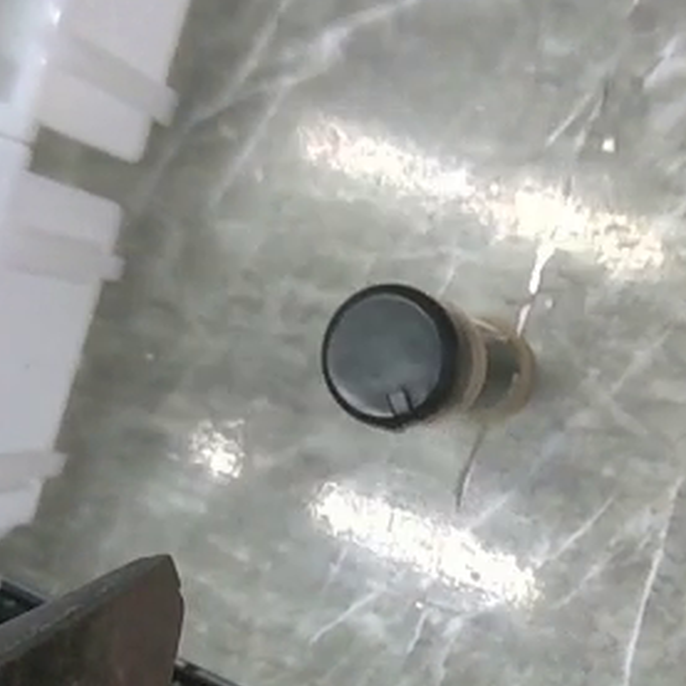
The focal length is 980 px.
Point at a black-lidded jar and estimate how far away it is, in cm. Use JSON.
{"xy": [407, 360], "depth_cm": 27.3}
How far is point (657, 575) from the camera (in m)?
0.36
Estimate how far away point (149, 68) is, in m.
0.39
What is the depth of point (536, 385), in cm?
37.2
